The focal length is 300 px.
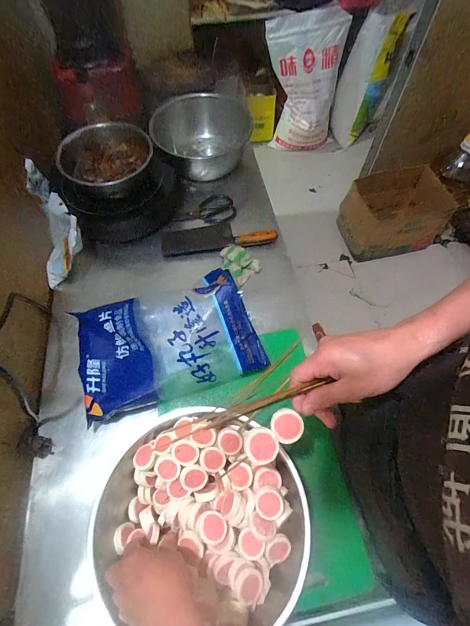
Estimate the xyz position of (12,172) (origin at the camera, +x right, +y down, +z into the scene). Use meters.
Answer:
(-0.536, -0.339, 0.730)

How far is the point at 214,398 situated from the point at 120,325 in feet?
0.790

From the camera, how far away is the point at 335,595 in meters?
0.471

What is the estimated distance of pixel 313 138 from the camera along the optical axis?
2019 millimetres

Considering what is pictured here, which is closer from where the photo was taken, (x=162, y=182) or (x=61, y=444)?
(x=61, y=444)

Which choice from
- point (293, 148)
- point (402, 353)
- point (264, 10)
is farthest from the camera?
point (293, 148)

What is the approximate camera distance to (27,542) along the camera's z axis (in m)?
0.522

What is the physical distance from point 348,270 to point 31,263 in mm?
1541

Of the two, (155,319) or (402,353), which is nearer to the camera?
(402,353)

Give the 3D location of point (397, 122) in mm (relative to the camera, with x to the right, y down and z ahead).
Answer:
(750, -878, 1396)

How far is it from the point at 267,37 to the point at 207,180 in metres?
1.004

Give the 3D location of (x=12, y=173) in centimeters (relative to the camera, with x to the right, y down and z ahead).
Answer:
(-53.6, -33.6, 73.0)

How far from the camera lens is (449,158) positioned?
1.569 metres

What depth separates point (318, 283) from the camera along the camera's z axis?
1727mm

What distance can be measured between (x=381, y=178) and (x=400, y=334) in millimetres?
1585

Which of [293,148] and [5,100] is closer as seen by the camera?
[5,100]

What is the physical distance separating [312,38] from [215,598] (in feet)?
6.690

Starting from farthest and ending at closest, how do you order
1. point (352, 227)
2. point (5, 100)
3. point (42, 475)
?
point (352, 227)
point (5, 100)
point (42, 475)

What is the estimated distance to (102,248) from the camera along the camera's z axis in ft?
2.581

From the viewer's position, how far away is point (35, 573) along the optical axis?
1.651 ft

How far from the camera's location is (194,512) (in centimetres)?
45.0

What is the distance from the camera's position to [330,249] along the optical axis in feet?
6.785

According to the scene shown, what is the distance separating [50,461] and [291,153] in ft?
7.506
